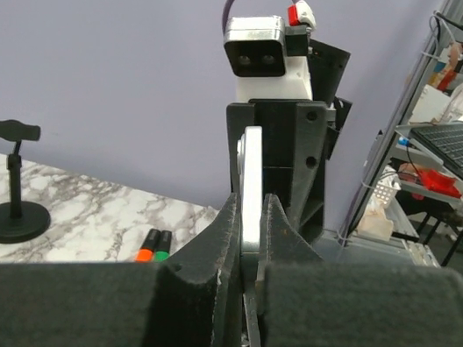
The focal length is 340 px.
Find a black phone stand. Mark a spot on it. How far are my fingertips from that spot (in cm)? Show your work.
Where the fingertips would meet: at (255, 202), depth ≈ 14.9 cm
Black phone stand: at (17, 220), depth ≈ 64.6 cm
Forward = object depth − fingertip depth = 64.6 − 14.9 = 49.7 cm
Right of the fingertips ≈ -47.5 cm
Down from the fingertips ≈ 9.9 cm
Distance = √(forward² + right² + down²) = √(49.7² + (-47.5)² + 9.9²) = 69.5 cm
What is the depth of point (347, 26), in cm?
69.4
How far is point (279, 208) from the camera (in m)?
0.121
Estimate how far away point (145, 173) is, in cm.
88.5
